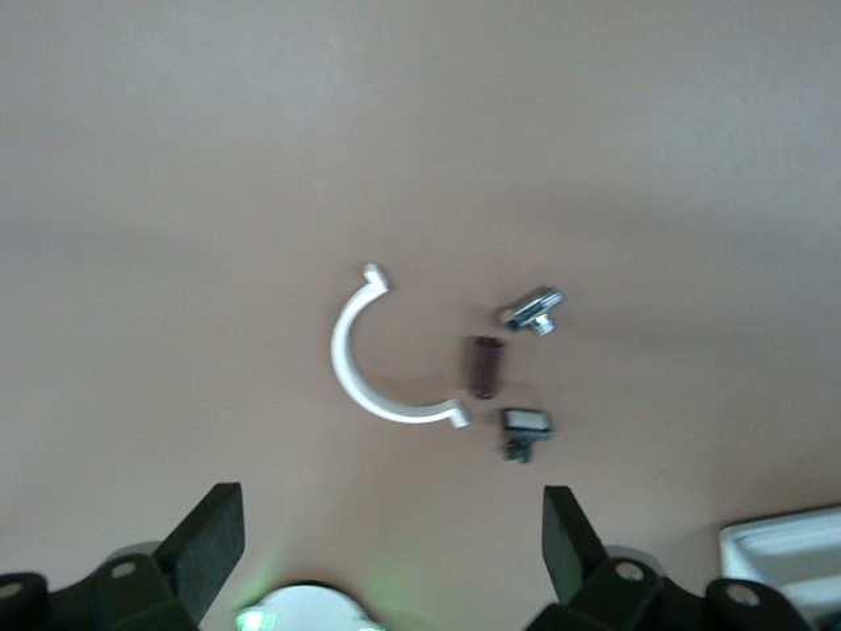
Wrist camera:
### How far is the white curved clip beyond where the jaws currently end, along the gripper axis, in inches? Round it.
15 in

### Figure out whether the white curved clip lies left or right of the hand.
Left

